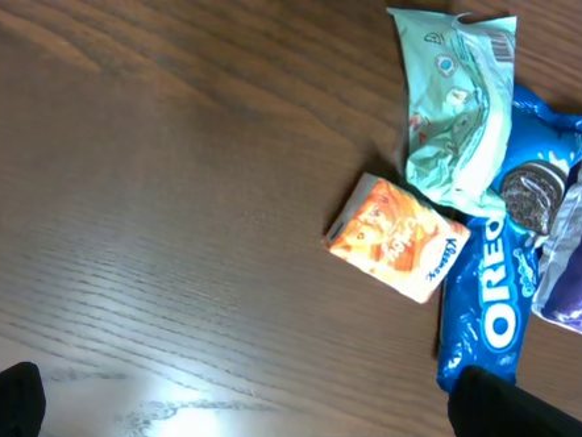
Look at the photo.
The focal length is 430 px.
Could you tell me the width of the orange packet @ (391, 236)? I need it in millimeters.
51 mm
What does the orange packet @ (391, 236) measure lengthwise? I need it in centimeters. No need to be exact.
7 cm
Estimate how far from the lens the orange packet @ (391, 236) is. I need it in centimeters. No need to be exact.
25 cm
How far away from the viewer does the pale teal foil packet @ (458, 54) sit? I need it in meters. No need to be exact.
0.22 m
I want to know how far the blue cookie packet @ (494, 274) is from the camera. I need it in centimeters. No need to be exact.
26 cm
